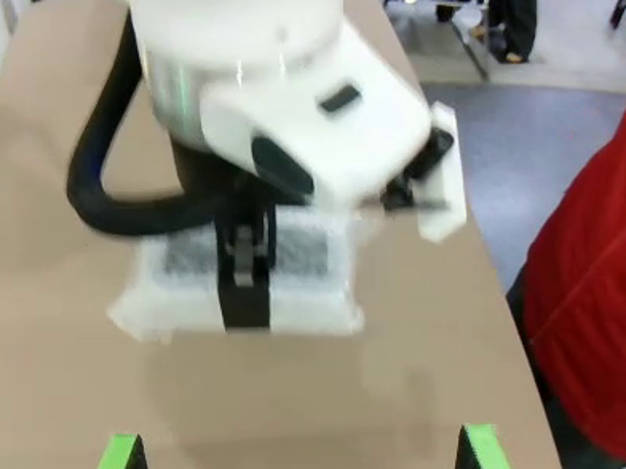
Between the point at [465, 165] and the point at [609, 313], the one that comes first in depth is the point at [609, 313].
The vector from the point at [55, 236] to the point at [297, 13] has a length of 47 centimetres.
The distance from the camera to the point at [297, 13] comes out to 20 centimetres.
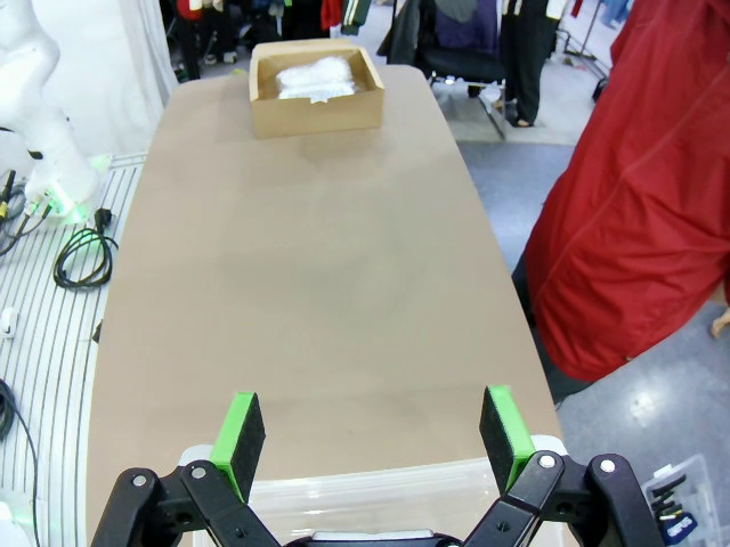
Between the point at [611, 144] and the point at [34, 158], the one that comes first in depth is the point at [611, 144].
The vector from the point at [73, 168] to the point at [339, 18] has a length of 130 centimetres.
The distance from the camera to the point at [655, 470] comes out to 124 centimetres.
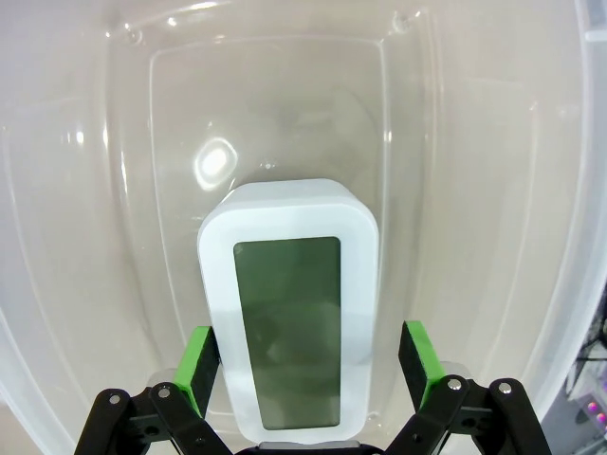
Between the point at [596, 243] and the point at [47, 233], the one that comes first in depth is the point at [596, 243].
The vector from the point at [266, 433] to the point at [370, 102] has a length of 18 centimetres.
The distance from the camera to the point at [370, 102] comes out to 15 centimetres.
